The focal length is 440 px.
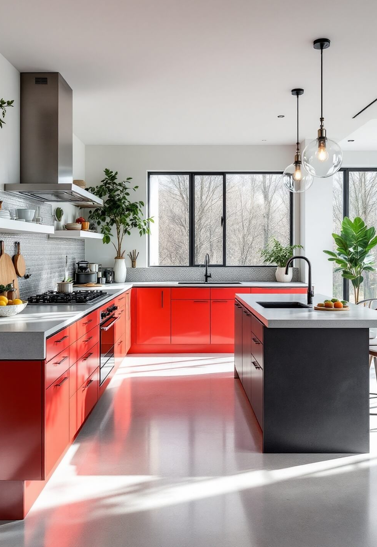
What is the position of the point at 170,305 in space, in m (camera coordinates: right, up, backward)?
(-0.24, -0.42, -5.68)

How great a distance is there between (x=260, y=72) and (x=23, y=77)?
1.98m

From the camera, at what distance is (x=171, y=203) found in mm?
6450

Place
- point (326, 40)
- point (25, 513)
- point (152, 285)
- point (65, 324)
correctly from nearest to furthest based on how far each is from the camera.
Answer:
point (25, 513), point (65, 324), point (326, 40), point (152, 285)

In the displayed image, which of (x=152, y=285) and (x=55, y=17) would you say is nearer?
(x=55, y=17)

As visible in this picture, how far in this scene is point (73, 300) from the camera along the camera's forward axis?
353 centimetres

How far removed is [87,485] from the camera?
8.12ft

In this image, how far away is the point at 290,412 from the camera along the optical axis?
285cm

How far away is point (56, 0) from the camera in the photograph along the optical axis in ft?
8.57

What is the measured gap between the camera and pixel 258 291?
224 inches

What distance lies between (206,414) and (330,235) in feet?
11.4

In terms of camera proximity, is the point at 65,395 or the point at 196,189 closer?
the point at 65,395

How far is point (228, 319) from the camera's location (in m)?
5.68

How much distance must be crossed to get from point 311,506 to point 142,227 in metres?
4.49

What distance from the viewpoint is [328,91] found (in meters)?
4.10

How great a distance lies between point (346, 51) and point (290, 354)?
2.28m

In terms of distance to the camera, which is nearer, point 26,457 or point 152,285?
point 26,457

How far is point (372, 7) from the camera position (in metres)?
2.70

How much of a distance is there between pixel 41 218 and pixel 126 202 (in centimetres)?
197

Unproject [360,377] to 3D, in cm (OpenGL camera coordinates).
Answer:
(111, -67, -284)

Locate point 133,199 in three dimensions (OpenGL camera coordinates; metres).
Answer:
(-0.79, 1.05, -6.28)

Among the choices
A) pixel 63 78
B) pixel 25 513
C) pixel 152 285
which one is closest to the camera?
pixel 25 513

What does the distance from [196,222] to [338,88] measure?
2.87 metres
